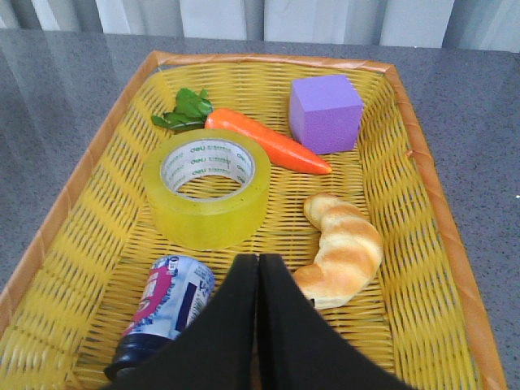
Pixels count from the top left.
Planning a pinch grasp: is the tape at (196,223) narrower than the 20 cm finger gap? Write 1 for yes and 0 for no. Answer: 1
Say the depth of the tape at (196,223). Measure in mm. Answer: 317 mm
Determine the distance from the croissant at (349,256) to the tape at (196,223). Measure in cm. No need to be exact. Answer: 12 cm
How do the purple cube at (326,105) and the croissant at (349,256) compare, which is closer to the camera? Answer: The croissant
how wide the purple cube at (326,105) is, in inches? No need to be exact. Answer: 3 in
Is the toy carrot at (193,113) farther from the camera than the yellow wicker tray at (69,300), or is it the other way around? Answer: The toy carrot
